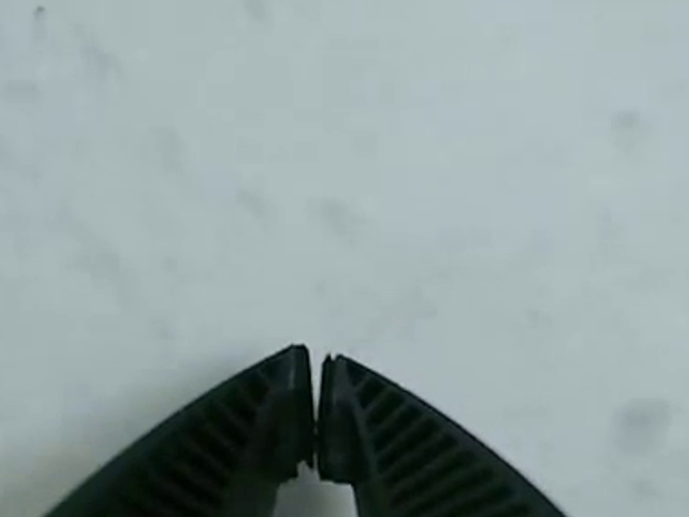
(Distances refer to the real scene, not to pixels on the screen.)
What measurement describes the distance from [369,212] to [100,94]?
0.052 metres

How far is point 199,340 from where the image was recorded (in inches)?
5.62

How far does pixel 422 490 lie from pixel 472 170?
72 mm

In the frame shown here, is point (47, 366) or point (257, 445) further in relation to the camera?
point (47, 366)

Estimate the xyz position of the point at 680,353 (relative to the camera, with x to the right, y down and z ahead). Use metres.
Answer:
(0.063, 0.018, 0.151)

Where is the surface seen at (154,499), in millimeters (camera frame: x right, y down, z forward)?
(-22, 28, 96)

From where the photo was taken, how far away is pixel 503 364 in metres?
0.148

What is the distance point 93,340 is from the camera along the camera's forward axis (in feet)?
0.465

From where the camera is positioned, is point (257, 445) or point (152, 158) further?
point (152, 158)

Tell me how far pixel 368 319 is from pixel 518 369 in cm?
2.9

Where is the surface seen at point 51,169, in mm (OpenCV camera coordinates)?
(-52, -16, 146)

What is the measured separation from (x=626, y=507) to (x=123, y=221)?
0.338ft

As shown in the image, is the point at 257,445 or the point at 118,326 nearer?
the point at 257,445

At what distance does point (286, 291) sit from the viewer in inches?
5.61

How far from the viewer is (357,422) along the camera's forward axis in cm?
11.1

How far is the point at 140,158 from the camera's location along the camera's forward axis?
14.5cm

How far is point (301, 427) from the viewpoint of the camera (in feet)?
0.400

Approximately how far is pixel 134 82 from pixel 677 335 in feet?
0.360

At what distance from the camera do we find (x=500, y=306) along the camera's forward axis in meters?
0.149

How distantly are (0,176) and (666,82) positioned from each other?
12.5cm

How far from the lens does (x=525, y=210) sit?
6.00 inches
